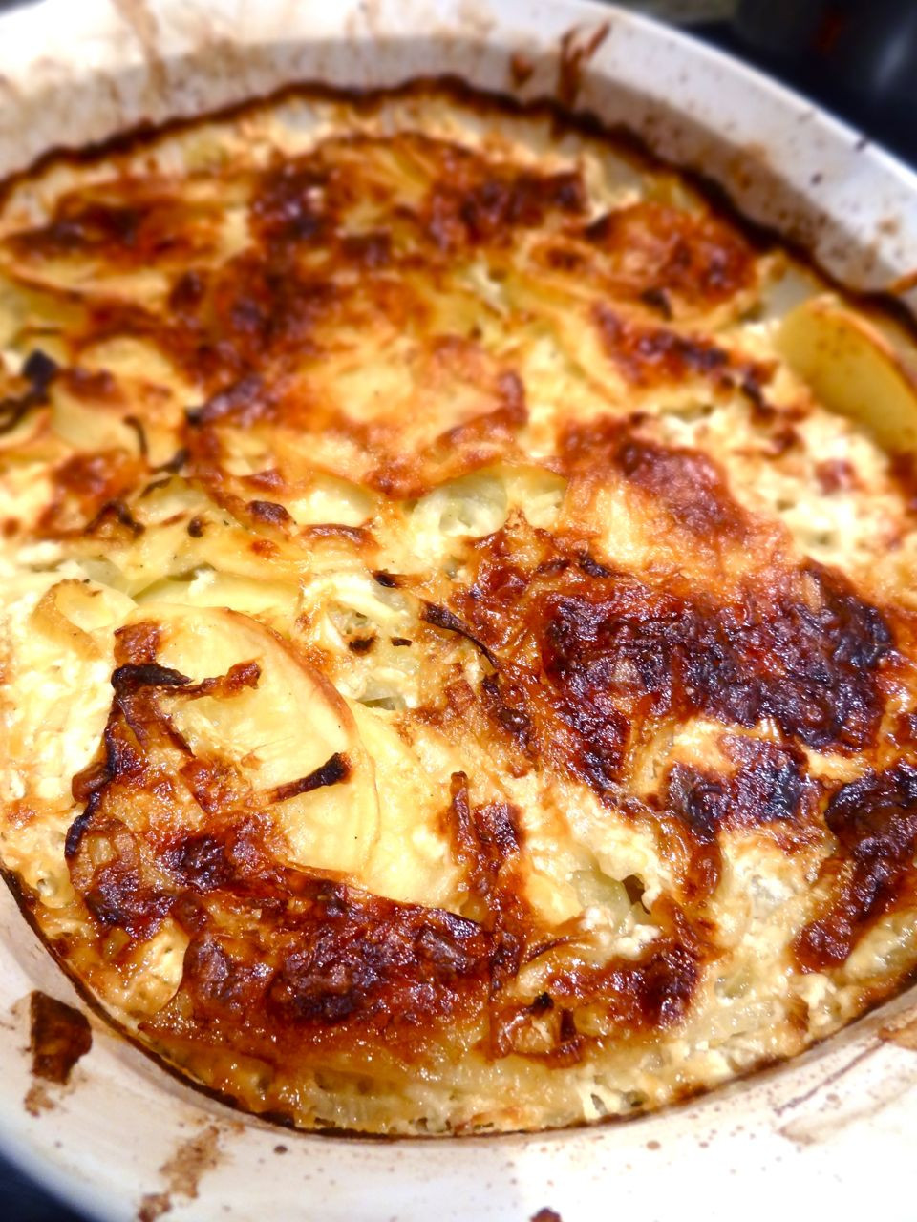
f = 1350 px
**Question:** Give an estimate of the overall length of the sliced potato at [275, 733]. [centimeters] Digits only.
**Answer:** 6.3

